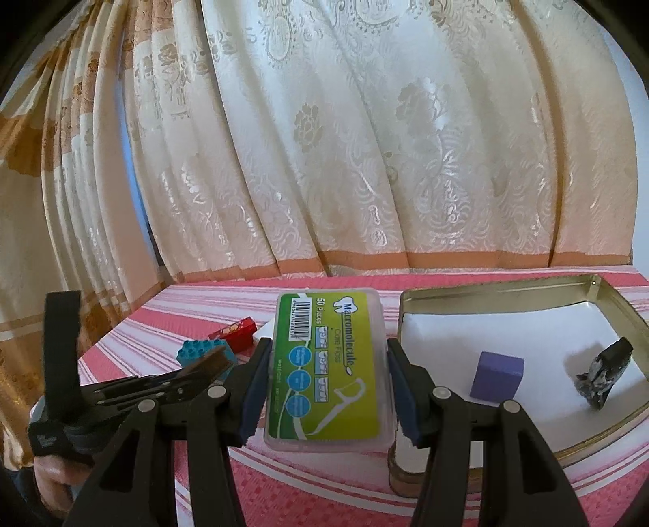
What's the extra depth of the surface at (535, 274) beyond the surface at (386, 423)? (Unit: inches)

8.5 inches

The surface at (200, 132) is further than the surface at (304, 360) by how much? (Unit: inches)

10.2 inches

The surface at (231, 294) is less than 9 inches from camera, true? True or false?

False

